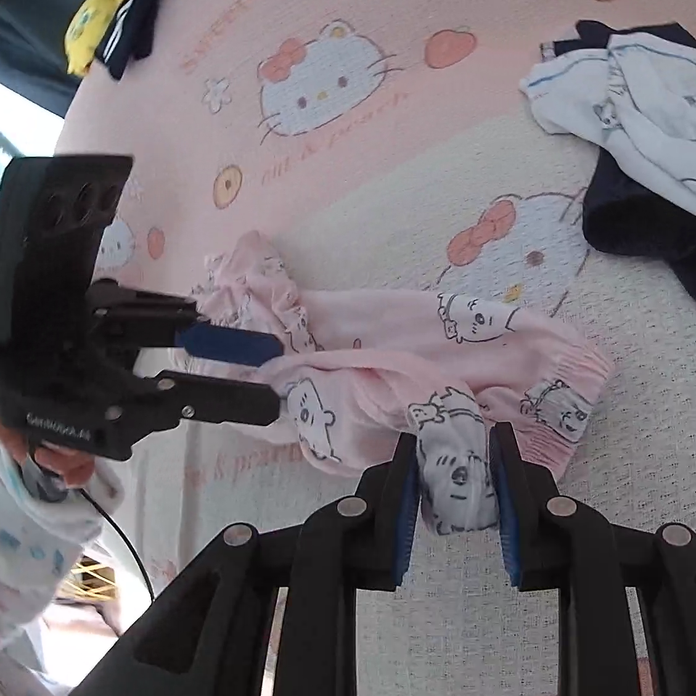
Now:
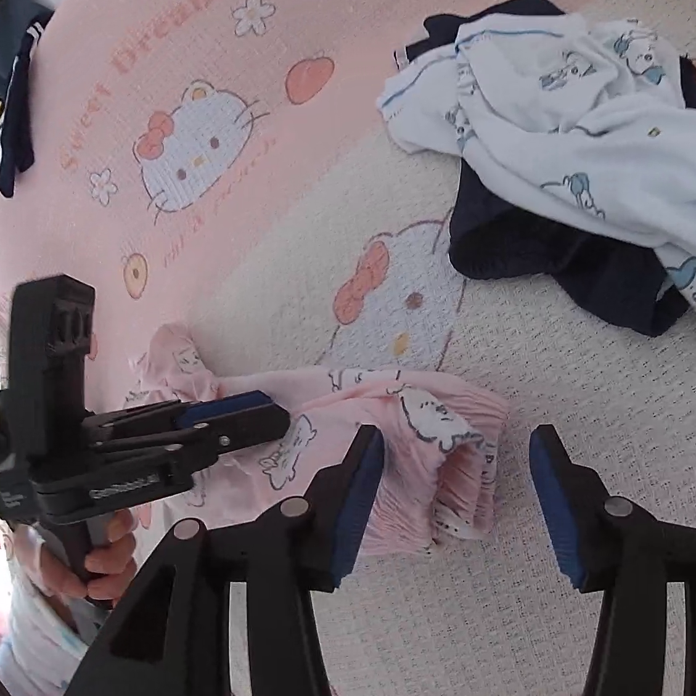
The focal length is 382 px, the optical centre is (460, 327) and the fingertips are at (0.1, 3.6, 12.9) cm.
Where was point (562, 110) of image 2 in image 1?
out of view
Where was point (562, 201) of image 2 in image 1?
out of view
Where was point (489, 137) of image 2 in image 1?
[635, 132]
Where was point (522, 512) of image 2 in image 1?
[600, 474]
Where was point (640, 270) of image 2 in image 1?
out of view
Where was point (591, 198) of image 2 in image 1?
out of view
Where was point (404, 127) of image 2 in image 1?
[548, 109]
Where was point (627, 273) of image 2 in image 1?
out of view
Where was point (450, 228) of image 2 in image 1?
[583, 202]
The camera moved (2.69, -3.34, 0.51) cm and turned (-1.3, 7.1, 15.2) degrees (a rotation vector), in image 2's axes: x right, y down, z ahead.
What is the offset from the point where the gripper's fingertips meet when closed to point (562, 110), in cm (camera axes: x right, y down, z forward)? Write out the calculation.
Same point in image 1: out of view, so can't triangulate
Estimated depth ≈ 15.3 cm
Right of the camera ≈ 4.8 cm
Down from the camera ≈ -10.1 cm
From the fingertips = (right, down, depth) - fingertips = (4.8, -10.1, 15.3) - (0.1, 3.6, 12.9) = (4.7, -13.7, 2.4) cm
Would the fingertips close on that exact spot? no
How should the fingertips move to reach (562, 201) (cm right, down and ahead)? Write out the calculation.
Same point in image 1: out of view, so can't triangulate
Estimated depth ≈ 14.5 cm
Right of the camera ≈ 4.1 cm
Down from the camera ≈ -5.1 cm
From the fingertips = (right, down, depth) - fingertips = (4.1, -5.1, 14.5) - (0.1, 3.6, 12.9) = (4.0, -8.7, 1.6) cm
Would the fingertips close on that exact spot? no
